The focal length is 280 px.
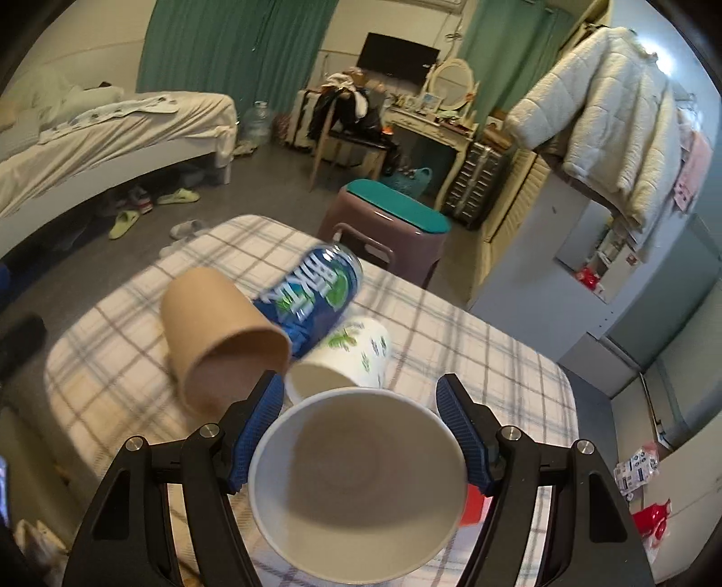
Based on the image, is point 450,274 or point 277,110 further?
point 277,110

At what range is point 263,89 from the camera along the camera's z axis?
8.314 ft

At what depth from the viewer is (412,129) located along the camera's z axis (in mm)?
1896

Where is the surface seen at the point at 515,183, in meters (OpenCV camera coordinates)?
(1.088, -0.844, 1.618)

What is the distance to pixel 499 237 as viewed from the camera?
1.556m

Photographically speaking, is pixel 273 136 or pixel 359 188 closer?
pixel 359 188

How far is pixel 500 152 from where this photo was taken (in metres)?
1.730

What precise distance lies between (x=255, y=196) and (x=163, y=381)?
1.591 m

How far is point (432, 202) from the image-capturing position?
2224 millimetres

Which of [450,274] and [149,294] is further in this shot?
[450,274]

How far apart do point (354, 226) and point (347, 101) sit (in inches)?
47.15

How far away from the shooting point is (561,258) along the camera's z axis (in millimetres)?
1010

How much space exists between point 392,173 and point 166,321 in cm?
174.8

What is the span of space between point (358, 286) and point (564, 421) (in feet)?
1.070

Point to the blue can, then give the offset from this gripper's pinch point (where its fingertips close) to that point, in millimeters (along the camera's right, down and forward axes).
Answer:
[312, 294], offset (-41, -44, 94)

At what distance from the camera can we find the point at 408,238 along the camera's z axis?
671 mm

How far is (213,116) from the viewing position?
1.113 meters

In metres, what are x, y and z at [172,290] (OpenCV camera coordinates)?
(-0.144, -0.010, 0.177)

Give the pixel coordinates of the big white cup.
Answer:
[356, 483]
